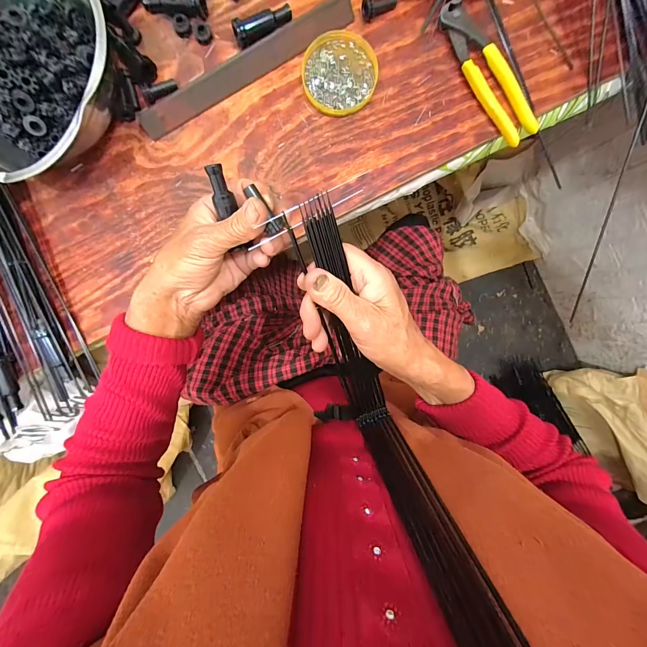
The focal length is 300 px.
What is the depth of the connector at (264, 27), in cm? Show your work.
Endpoints: (234, 35), (292, 18)
Physical span ≈ 6.6 cm
Span in pixels = √((292 - 234)² + (35 - 18)²) = 60 px
Depth = focal length × physical span / span in pixels = 300 × 6.6 / 60 = 33.0 cm
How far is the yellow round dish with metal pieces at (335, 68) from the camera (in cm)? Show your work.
Endpoints: (340, 30), (340, 117)
Physical span ≈ 9.8 cm
Span in pixels = 117 - 30 = 87 px
Depth = focal length × physical span / span in pixels = 300 × 9.8 / 87 = 33.8 cm
